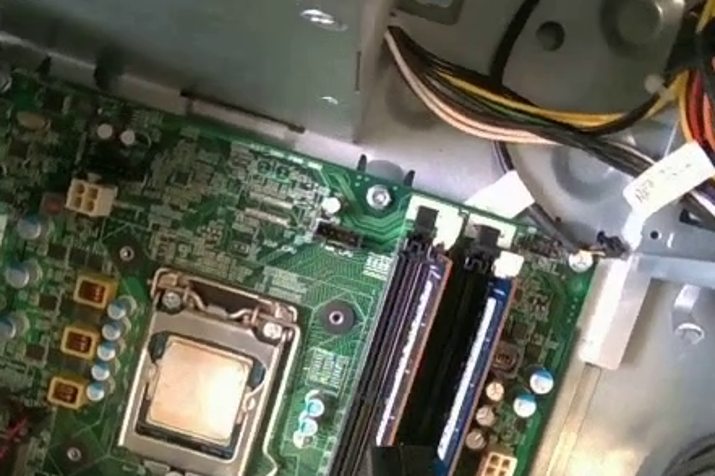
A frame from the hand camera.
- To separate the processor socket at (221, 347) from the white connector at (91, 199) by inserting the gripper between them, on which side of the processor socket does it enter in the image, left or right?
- Left
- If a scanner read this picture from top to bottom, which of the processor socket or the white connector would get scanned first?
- The white connector
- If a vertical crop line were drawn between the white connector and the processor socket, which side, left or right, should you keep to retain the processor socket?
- Right
